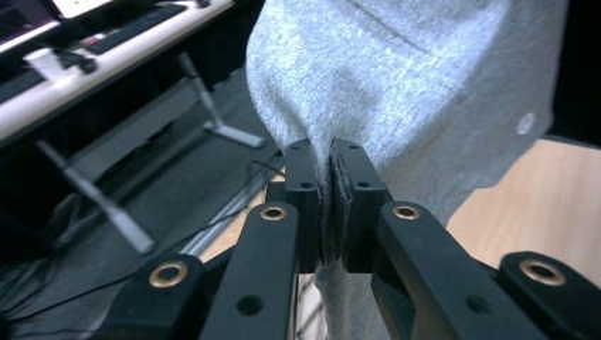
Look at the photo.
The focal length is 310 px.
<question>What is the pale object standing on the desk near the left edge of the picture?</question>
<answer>It looks like a white cup.</answer>
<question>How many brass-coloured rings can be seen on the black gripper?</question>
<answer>Four rings</answer>
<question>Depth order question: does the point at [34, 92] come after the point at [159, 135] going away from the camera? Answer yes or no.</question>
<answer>no</answer>
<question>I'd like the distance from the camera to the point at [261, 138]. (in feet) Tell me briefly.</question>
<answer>About 5.6 ft from the camera.</answer>
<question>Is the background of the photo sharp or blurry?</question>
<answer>The background is somewhat blurry.</answer>
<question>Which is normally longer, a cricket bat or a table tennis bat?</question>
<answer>A cricket bat is normally longer.</answer>
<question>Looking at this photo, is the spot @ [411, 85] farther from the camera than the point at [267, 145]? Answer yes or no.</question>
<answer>no</answer>
